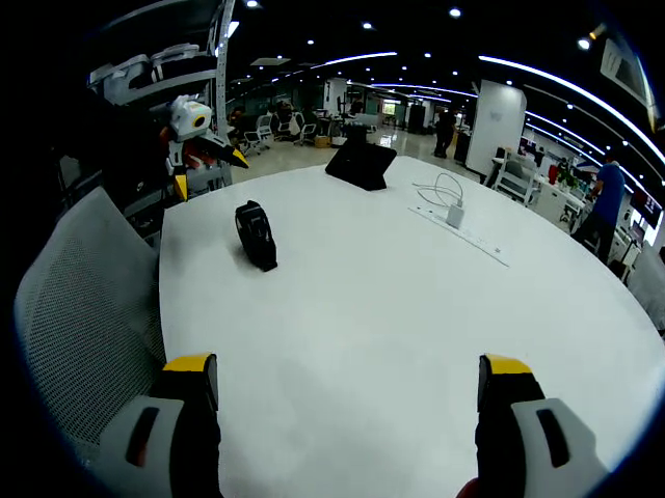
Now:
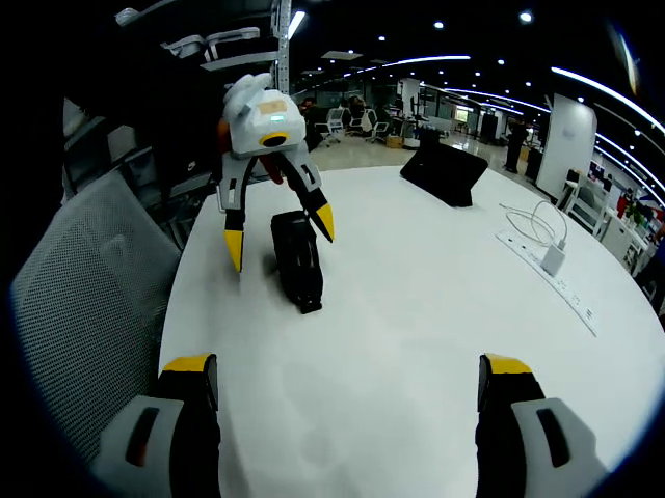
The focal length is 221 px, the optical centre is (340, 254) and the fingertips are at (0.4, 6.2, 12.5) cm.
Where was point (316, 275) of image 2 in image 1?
[271, 244]
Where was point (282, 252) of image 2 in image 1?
[245, 236]
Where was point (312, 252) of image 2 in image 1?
[266, 228]
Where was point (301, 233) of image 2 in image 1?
[258, 215]
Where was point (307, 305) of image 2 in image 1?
[267, 266]
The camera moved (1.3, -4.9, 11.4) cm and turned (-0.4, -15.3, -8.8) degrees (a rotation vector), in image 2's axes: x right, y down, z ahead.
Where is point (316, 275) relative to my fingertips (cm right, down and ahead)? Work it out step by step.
Same point in image 1: (271, 244)
Lens distortion: small
Corrected for the turn = (271, 244) rotated by (0.4, 15.3, 8.8) degrees = (334, 237)
Disparity in y = 237 - 275 = -38 px
Pixels from centre = 237 - 254 = -17 px
Depth = (focal length * move down - pixels from centre * move ahead) / disparity = (221 * (-4.9) - (-17) * 11.4) / (-38) = (-1082.9 - (-193.8)) / (-38) = -889.1 / (-38) = 23.4 cm
Right of the camera = (x - centre x) * depth / focal length = (316 - 340) * 23.4 / 221 = -2.5 cm
Down from the camera = (y - centre y) * depth / focal length = (275 - 254) * 23.4 / 221 = 2.2 cm
Offset = (right, down, depth) - fingertips = (-2.5, 2.2, 23.4) - (0.4, 6.2, 12.5) = (-2.9, -4.0, 10.9) cm
Is that point where the fingertips would close? no
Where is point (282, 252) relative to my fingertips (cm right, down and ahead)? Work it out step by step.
Same point in image 1: (245, 236)
Lens distortion: too large to triangulate
Estimated depth ≈ 22.4 cm
Right of the camera ≈ -6.1 cm
Down from the camera ≈ -0.2 cm
Offset = (right, down, depth) - fingertips = (-6.1, -0.2, 22.4) - (0.4, 6.2, 12.5) = (-6.5, -6.4, 9.9) cm
Is that point where the fingertips would close? no
